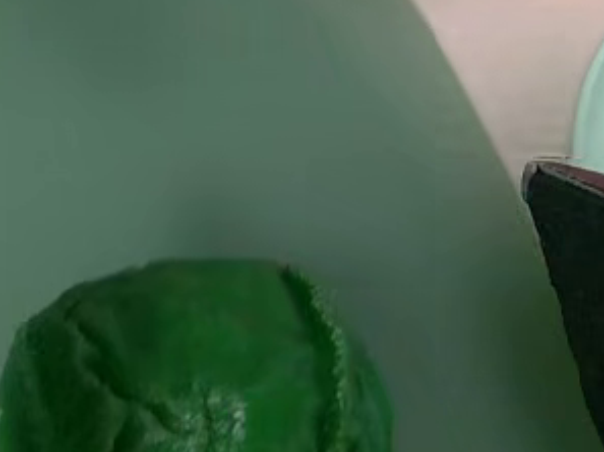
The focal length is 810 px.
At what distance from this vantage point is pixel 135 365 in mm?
113

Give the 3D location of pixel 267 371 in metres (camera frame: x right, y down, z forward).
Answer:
(-0.005, 0.020, 0.117)

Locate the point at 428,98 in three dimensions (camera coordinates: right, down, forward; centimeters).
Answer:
(3.1, -3.2, 20.4)

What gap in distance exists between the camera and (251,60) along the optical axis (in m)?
0.198

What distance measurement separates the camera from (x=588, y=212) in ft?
0.303

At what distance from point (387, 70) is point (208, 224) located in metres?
0.064

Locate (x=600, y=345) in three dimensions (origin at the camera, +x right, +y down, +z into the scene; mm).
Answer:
(31, 12, 92)

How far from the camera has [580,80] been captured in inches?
8.48

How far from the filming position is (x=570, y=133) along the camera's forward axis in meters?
0.203

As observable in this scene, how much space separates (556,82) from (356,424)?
0.124 m

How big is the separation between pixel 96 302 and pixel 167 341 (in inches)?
0.53

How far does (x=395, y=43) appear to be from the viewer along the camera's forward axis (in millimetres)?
209

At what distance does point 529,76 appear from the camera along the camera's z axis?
21.3 centimetres

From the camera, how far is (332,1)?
0.695 ft

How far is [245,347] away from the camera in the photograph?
118 millimetres
